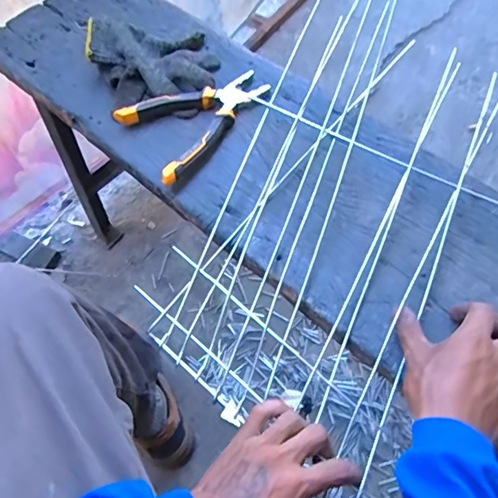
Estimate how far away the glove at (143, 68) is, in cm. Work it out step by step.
Opposite edges: (84, 47), (219, 67)
Actual size parallel to the image plane ≈ 18.3 cm
Size in pixels = √((219 - 84)² + (67 - 47)²) = 136 px
Focal length ≈ 470 px
Distance = focal length × actual size / size in pixels = 470 × 18.3 / 136 = 63.2 cm
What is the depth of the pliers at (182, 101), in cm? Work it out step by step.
Opposite edges: (162, 170), (270, 85)
Actual size parallel to the image plane ≈ 17.1 cm
Size in pixels = √((270 - 162)² + (170 - 85)²) = 137 px
Distance = focal length × actual size / size in pixels = 470 × 17.1 / 137 = 58.7 cm
